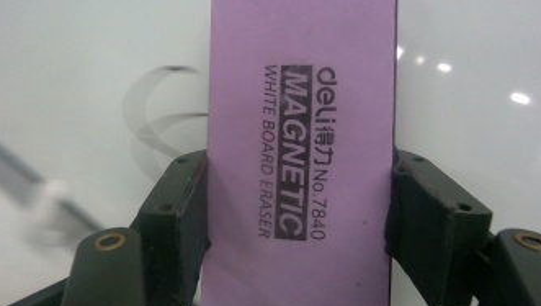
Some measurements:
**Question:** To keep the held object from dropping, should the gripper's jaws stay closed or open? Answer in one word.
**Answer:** Closed

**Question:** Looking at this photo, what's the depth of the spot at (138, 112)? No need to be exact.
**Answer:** ~0.15 m

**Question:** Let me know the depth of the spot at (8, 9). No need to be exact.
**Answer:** ~0.18 m

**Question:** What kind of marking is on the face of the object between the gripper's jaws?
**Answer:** Dark printed text

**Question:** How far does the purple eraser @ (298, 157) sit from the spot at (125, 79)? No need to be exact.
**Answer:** ~0.10 m

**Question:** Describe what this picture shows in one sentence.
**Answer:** A gripper with two dark jaws holds a purple deli magnetic whiteboard eraser in front of a glossy white surface with faint dark marks on it.

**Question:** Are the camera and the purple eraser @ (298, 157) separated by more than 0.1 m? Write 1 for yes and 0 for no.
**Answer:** 0

